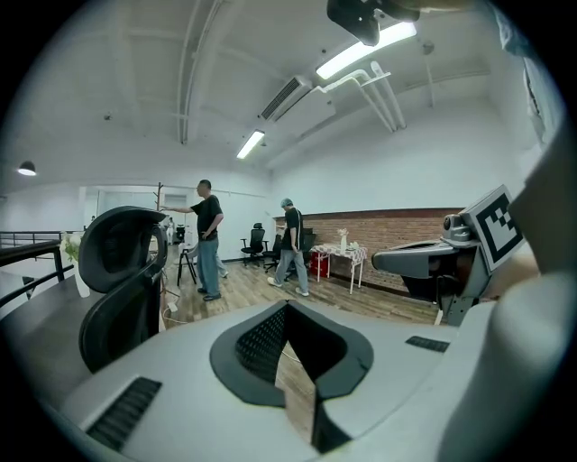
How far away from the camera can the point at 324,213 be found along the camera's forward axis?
9.664 feet

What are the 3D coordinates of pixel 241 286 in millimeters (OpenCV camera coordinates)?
(-887, 1030, 2362)

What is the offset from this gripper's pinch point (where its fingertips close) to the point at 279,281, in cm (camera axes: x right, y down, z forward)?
(-18.4, 84.3, 225.1)

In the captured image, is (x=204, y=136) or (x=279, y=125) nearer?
(x=279, y=125)

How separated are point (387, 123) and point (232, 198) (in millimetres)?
3961

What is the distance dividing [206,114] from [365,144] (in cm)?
322.0

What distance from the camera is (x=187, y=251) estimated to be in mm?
2319

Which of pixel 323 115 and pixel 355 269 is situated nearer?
pixel 323 115

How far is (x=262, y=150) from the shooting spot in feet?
11.194

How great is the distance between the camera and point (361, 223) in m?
2.375

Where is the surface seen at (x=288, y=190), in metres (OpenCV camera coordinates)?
(-0.022, -1.158, 3.792)

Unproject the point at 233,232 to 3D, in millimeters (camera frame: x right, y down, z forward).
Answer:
(-1626, 30, 3875)

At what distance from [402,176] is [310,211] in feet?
6.619

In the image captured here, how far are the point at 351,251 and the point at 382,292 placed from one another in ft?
3.260

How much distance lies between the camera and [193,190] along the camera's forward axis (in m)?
3.226

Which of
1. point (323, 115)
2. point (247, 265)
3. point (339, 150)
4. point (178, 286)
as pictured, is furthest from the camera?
point (247, 265)

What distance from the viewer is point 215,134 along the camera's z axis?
275.1 cm

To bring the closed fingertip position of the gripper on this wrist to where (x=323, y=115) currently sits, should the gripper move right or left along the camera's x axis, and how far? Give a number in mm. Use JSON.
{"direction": "right", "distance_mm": 504}

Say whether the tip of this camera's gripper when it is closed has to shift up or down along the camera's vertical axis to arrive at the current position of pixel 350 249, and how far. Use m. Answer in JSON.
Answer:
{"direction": "down", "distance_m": 0.256}

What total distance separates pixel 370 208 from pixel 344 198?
53.9 centimetres

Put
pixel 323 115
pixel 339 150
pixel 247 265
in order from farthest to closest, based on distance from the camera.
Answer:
pixel 247 265 > pixel 339 150 > pixel 323 115

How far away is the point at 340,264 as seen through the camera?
107.86 inches

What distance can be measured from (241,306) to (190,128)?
3.821 meters

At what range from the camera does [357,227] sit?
2.431 m

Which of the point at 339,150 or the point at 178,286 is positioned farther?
the point at 339,150

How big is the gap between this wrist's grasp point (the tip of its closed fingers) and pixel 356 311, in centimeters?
201.8

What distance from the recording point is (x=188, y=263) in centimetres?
214.0
